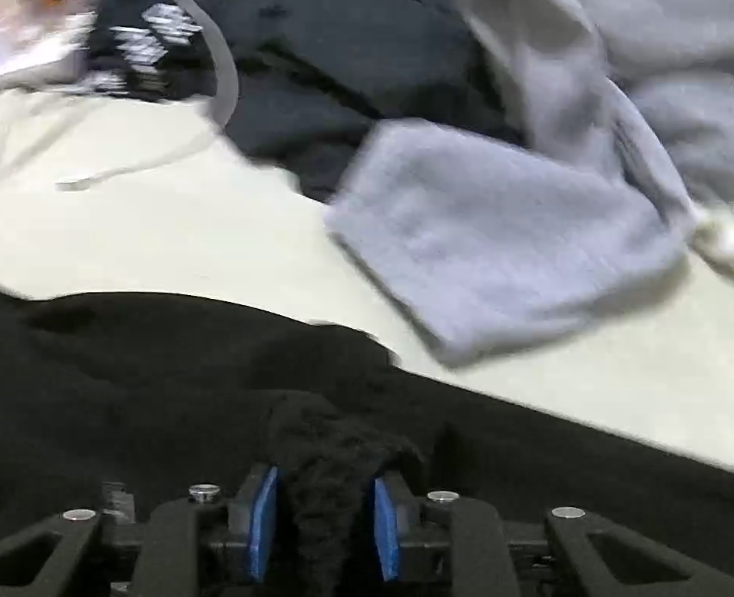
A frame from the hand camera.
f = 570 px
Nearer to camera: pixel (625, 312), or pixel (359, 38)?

pixel (625, 312)

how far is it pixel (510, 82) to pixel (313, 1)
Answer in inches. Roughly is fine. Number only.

9

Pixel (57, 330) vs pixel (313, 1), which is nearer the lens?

pixel (57, 330)

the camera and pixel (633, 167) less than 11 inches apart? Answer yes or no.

no

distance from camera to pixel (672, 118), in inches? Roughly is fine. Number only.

15

